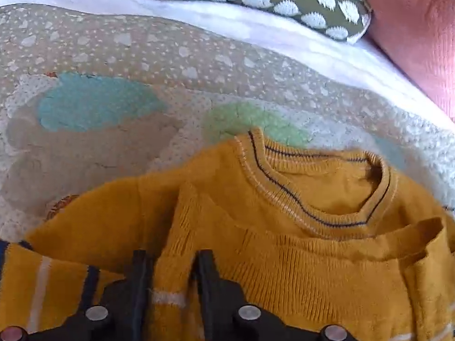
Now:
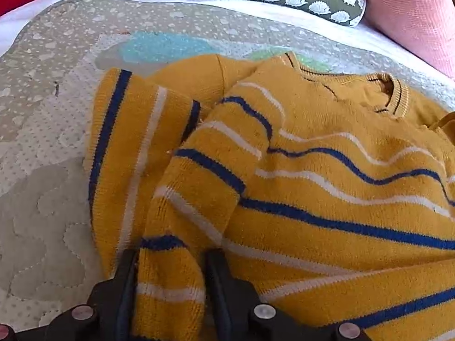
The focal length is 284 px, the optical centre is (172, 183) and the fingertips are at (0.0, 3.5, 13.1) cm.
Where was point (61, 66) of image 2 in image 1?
out of view
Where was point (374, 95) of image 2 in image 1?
[354, 190]
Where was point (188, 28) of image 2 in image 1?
[132, 66]
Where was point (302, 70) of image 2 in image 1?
[269, 152]
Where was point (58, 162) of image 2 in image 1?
out of view
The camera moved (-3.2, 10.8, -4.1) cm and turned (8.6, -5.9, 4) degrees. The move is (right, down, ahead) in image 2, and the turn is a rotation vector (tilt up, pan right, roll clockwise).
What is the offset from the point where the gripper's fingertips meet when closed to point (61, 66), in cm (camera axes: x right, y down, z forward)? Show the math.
In image 1: out of view, so can't triangulate
Depth by eye ~ 22.8 cm
Right of the camera ~ -10.1 cm
Down from the camera ~ -10.7 cm
From the fingertips = (right, down, depth) - fingertips = (-10.1, -10.7, 22.8) - (0.0, 3.5, 13.1) = (-10.1, -14.2, 9.7) cm
Between the fingers? no
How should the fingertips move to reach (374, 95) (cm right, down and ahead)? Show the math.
In image 1: (354, 190)
Lens distortion: too large to triangulate
Depth by eye ~ 21.6 cm
Right of the camera ~ 19.7 cm
Down from the camera ~ -8.6 cm
From the fingertips = (right, down, depth) - fingertips = (19.7, -8.6, 21.6) - (0.0, 3.5, 13.1) = (19.7, -12.1, 8.5) cm
Between the fingers? no
